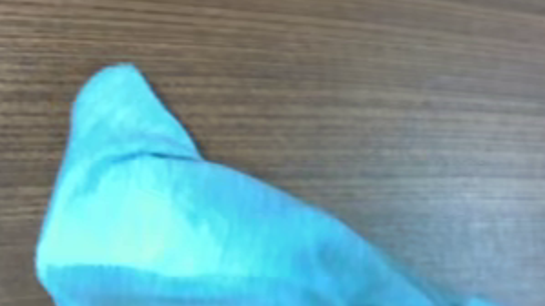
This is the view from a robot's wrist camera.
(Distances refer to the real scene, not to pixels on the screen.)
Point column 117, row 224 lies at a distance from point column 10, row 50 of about 2.5 in.
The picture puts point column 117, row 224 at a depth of 6.4 in.
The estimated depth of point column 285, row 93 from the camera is 8.2 in.
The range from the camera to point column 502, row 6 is 10.0 in.
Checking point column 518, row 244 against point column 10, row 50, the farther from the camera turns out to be point column 518, row 244.
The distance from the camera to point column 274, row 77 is 8.2 in.
